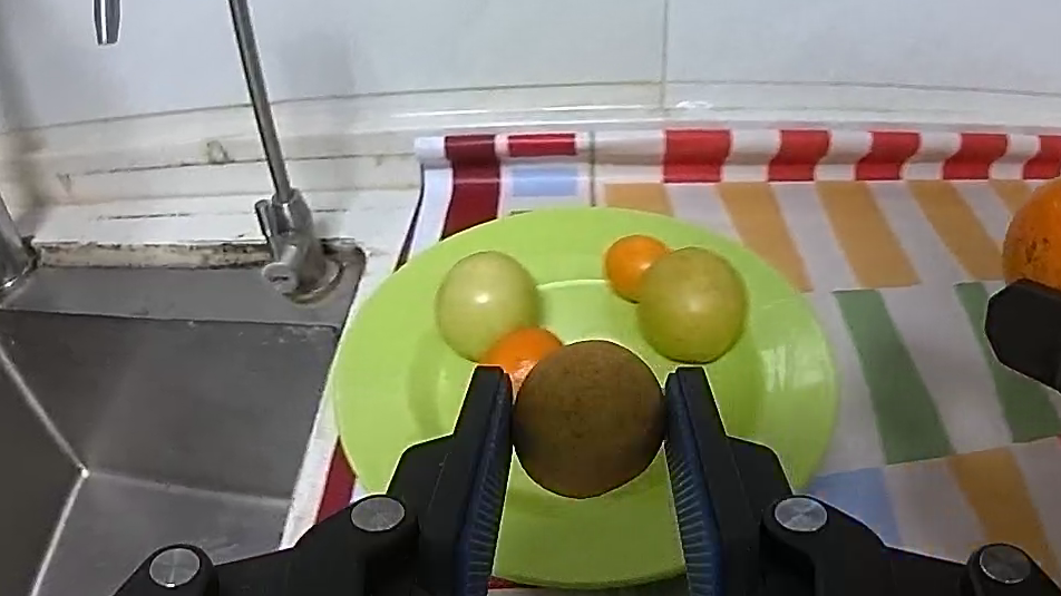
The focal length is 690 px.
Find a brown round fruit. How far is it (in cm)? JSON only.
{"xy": [592, 402], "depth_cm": 11.1}
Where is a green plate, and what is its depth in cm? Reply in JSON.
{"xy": [400, 382], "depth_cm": 29.0}
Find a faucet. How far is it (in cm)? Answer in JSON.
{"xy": [301, 266], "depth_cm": 36.0}
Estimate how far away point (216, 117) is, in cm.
42.6
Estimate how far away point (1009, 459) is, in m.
0.255
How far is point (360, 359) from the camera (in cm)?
29.4
